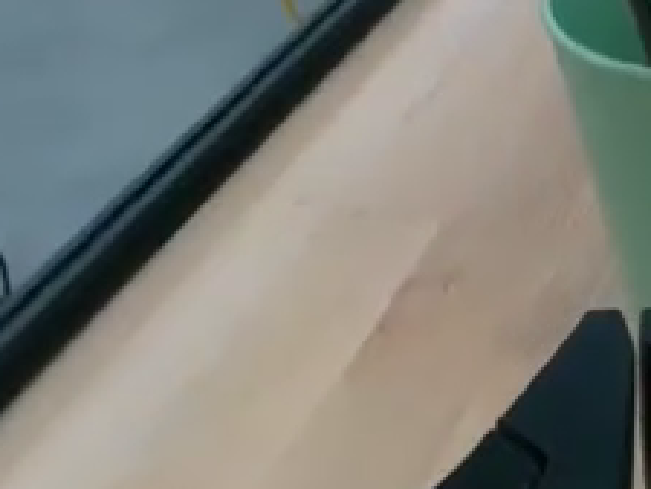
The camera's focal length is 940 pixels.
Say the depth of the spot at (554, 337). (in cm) ~30.1 cm
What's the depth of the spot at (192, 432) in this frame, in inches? ~12.7 in
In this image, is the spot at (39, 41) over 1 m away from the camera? Yes
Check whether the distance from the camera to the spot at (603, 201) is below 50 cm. Yes
